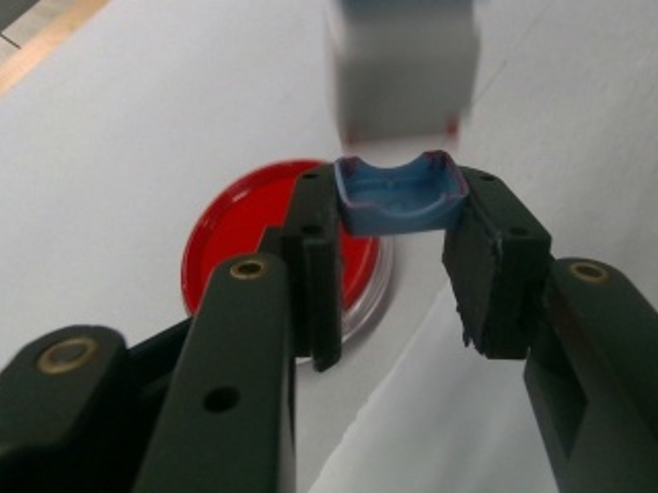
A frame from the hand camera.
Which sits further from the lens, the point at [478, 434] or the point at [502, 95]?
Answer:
The point at [502, 95]
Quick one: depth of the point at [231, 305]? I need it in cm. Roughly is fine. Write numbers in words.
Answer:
Seven centimetres
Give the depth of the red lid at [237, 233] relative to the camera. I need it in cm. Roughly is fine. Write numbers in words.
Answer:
Seventeen centimetres
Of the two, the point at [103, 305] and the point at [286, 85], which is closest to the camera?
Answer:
The point at [103, 305]
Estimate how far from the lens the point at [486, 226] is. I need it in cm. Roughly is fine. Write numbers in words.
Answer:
Eight centimetres
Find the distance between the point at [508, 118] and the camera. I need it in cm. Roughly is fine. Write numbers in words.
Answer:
Seventeen centimetres
